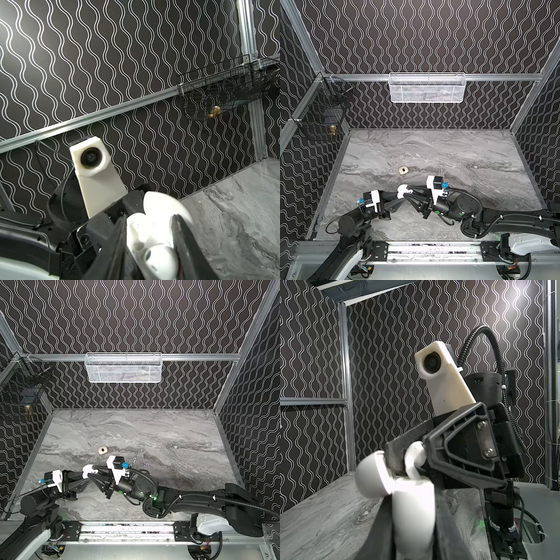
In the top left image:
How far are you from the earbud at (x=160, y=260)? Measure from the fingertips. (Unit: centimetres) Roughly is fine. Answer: around 2 cm
